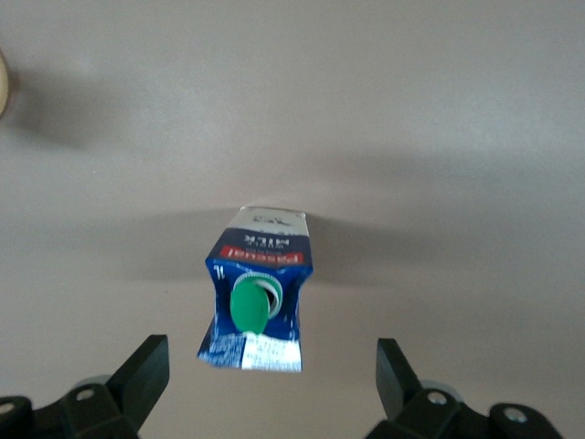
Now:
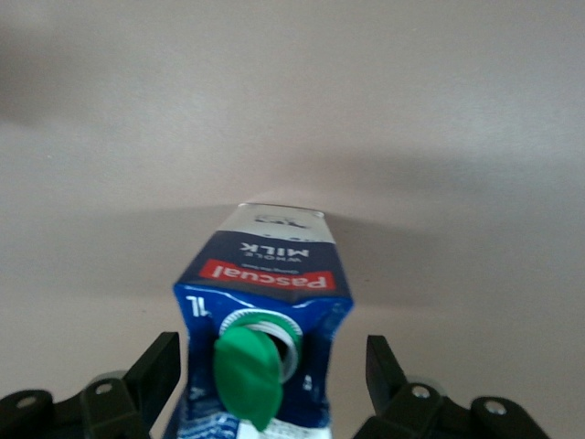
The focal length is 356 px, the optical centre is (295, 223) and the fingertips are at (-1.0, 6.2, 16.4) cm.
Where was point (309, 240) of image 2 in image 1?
[291, 233]
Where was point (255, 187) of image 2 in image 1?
[254, 193]
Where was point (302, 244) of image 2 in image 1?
[285, 236]
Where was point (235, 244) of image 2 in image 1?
[240, 236]
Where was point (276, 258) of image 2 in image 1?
[267, 245]
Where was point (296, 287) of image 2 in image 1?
[279, 262]
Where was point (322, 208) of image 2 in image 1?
[305, 209]
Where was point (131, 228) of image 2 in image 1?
[156, 226]
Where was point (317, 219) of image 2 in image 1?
[299, 219]
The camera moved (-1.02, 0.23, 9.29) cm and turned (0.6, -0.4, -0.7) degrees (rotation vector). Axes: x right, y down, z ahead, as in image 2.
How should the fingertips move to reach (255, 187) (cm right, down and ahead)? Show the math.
Same point in image 1: (254, 193)
Lens distortion: small
Without the rotation = (254, 193) rotated by (-0.6, 0.4, 0.7) degrees = (257, 196)
Shift in y = 196 - 187 = 9 px, too small to triangulate
Depth ≈ 31.4 cm
Right of the camera = (x - centre x) × depth / focal length = (255 - 295) × 31.4 / 356 = -3.5 cm
Down from the camera = (y - centre y) × depth / focal length = (187 - 223) × 31.4 / 356 = -3.2 cm
Offset = (right, down, depth) - fingertips = (-3.5, -3.2, 31.4) - (-1.0, 6.2, 16.4) = (-2.5, -9.4, 15.0) cm
If I closed now, would that point be between the fingertips? no
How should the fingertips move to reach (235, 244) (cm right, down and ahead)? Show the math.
Same point in image 1: (240, 236)
Lens distortion: small
Without the rotation = (240, 236) rotated by (-0.6, 0.4, 0.7) degrees = (242, 239)
Shift in x = 242 - 235 = 7 px, too small to triangulate
Depth ≈ 19.6 cm
Right of the camera = (x - centre x) × depth / focal length = (235 - 295) × 19.6 / 356 = -3.3 cm
Down from the camera = (y - centre y) × depth / focal length = (244 - 223) × 19.6 / 356 = 1.2 cm
Offset = (right, down, depth) - fingertips = (-3.3, 1.2, 19.6) - (-1.0, 6.2, 16.4) = (-2.3, -5.0, 3.2) cm
If I closed now, would that point be between the fingertips? no
